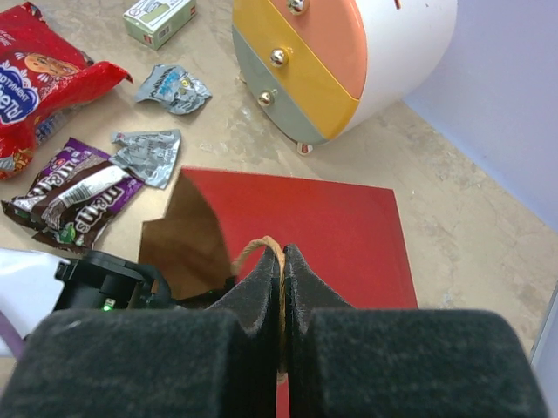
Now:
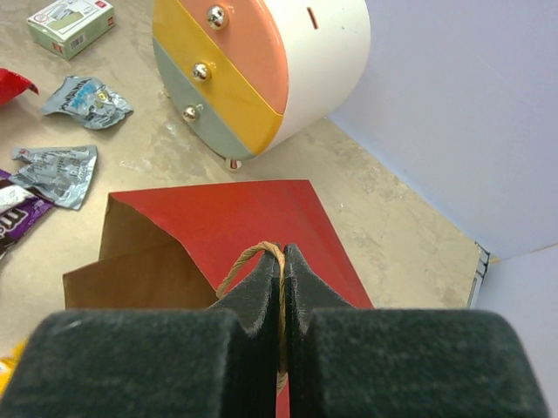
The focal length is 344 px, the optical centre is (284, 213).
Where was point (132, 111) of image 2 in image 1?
[211, 97]
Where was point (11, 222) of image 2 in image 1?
[111, 198]
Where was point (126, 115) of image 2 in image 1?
[206, 100]
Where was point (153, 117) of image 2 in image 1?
[230, 102]
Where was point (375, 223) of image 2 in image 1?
[448, 212]
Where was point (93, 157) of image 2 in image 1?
[177, 140]
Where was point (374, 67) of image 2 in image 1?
[457, 45]
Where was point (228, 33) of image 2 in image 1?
[307, 18]
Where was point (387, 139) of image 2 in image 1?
[466, 123]
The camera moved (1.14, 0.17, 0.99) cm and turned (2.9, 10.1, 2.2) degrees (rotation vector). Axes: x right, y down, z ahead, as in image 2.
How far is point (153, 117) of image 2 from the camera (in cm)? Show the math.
Same point in image 1: (230, 102)
Lens distortion: small
Corrected for the turn = (230, 102) rotated by (-2.9, -10.1, -2.2) degrees = (163, 120)
Shift in x = 163 − 153 = 10 px
Pixels from centre = 163 − 284 = -121 px
Depth = (focal length × move right − pixels from centre × move ahead) ÷ shift = (344 × 1.14 − (-121) × 0.99) ÷ 10 = (392.16 − (-119.79)) ÷ 10 = 511.95 ÷ 10 = 51.2 cm
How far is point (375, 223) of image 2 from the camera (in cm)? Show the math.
Same point in image 1: (448, 212)
Lens distortion: small
Corrected for the turn = (448, 212) rotated by (-2.9, -10.1, -2.2) degrees = (379, 224)
Shift in x = 379 − 375 = 4 px, too small to triangulate
Estimated depth ≈ 59.4 cm
